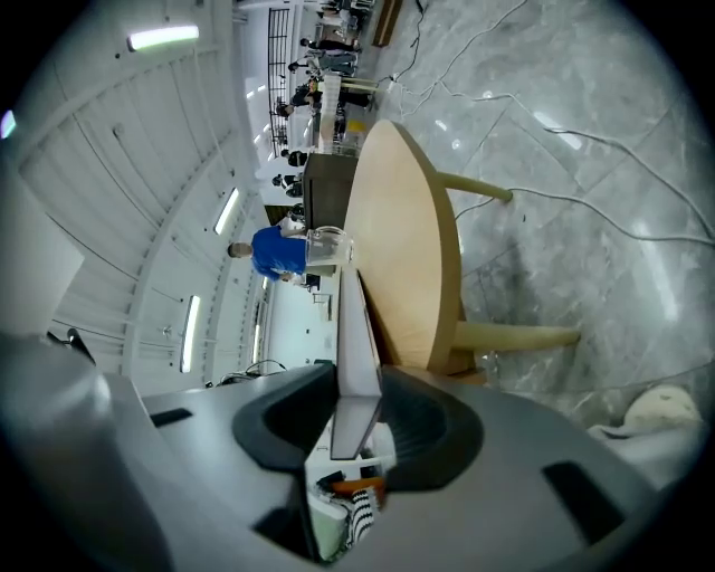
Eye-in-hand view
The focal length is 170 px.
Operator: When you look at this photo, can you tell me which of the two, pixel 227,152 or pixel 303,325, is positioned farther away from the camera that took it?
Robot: I'd go with pixel 303,325.
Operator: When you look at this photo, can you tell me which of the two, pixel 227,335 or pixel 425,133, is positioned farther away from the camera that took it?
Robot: I'd go with pixel 227,335.
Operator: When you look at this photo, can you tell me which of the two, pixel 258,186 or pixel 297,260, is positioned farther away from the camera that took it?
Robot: I'd go with pixel 258,186.
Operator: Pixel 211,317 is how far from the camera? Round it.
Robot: Approximately 9 ft.
